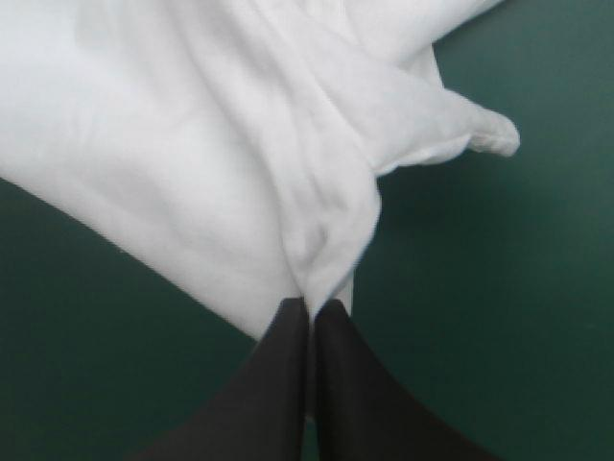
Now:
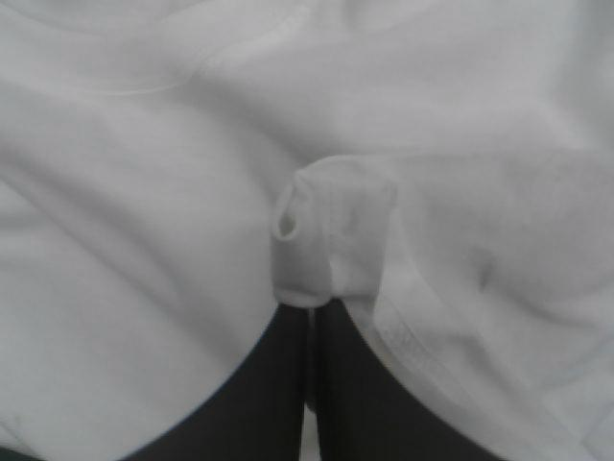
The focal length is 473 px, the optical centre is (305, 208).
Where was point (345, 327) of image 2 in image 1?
on the gripper
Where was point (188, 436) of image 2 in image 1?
on the gripper
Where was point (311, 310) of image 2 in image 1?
on the gripper
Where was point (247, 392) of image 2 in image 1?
on the gripper
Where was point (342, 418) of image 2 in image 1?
on the gripper
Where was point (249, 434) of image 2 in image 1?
on the gripper
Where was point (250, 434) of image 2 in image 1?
on the gripper
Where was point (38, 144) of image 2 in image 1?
out of view
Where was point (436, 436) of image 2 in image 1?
on the gripper
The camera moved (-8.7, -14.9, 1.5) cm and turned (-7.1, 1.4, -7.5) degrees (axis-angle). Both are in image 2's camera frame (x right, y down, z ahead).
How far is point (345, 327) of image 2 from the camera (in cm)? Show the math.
Match in image 1: it moves with the camera, so can't triangulate
Depth ≈ 10.1 cm
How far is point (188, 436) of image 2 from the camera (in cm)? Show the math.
Match in image 1: it moves with the camera, so can't triangulate
Depth ≈ 6.4 cm
